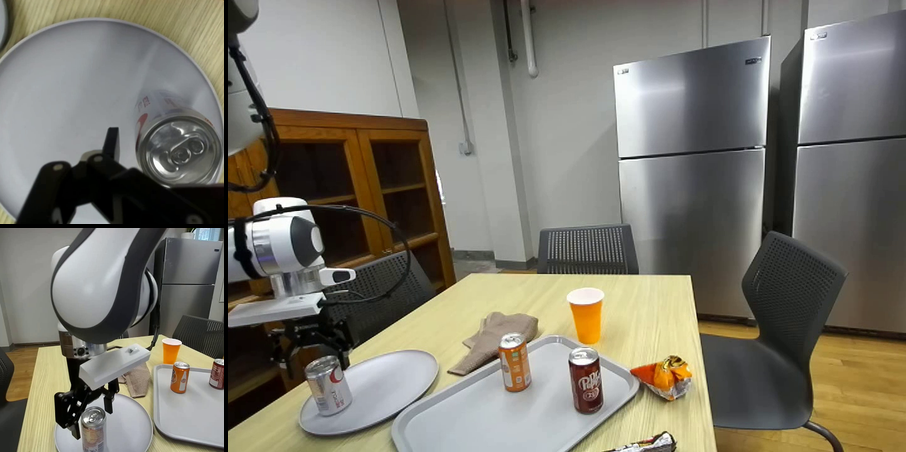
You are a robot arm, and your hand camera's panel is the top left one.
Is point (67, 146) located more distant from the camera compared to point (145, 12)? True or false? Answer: True.
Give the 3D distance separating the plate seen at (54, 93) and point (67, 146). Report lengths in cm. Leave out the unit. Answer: 6.2
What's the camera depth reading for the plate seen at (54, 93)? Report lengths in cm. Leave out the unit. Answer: 24.9
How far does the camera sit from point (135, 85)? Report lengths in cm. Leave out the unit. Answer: 23.9
